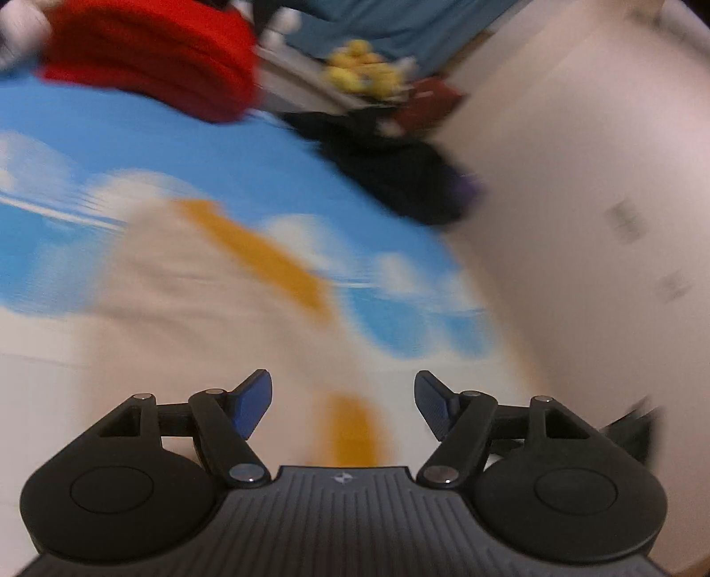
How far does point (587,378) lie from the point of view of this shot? I'd estimate 101.0 cm.
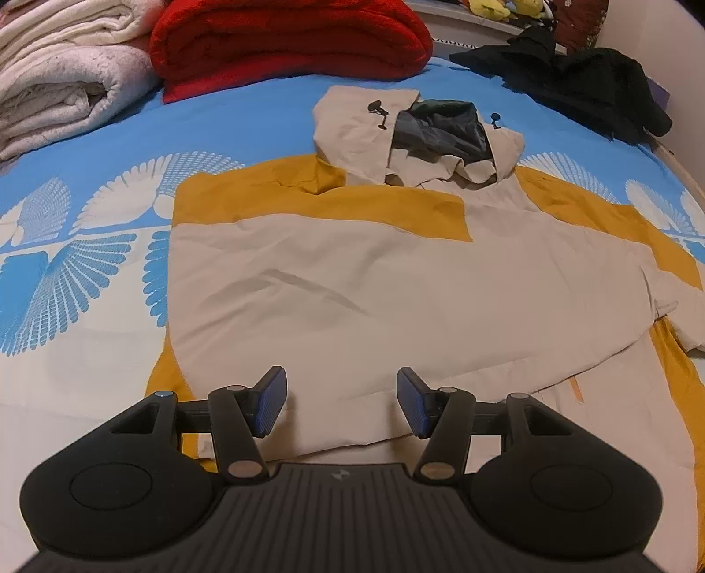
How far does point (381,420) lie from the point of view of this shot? I'd estimate 21.1 cm.
